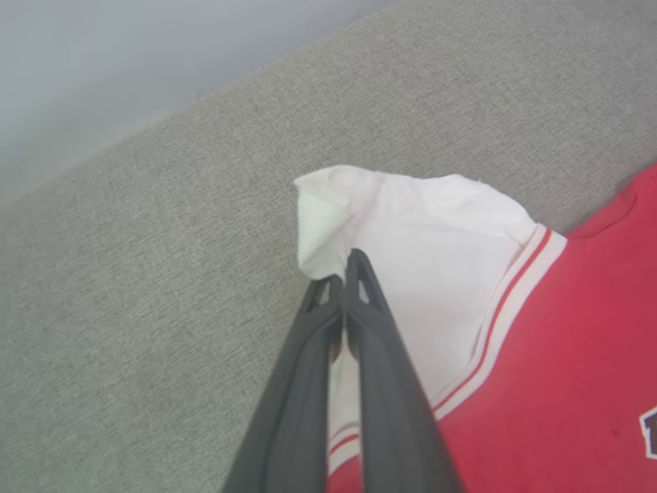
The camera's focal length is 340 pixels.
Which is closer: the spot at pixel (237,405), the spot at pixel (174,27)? spot at pixel (237,405)
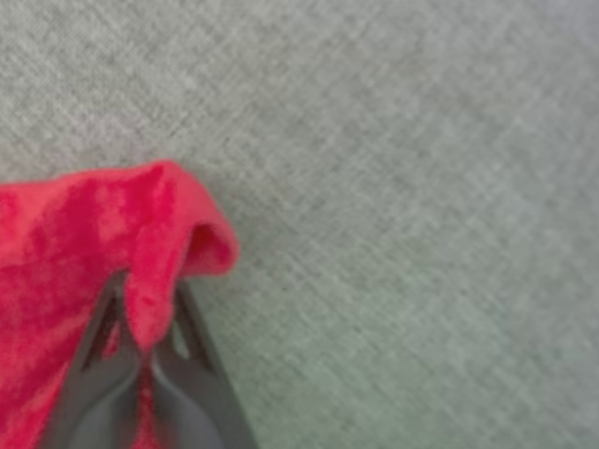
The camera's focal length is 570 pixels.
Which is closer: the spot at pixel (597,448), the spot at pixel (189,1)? spot at pixel (189,1)
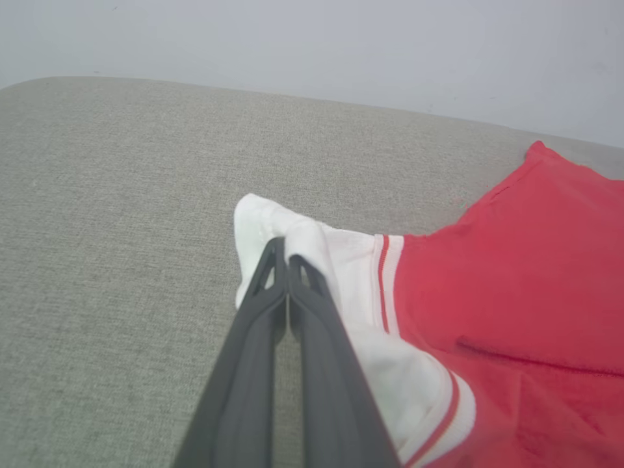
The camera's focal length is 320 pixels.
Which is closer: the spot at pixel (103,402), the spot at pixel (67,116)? spot at pixel (103,402)
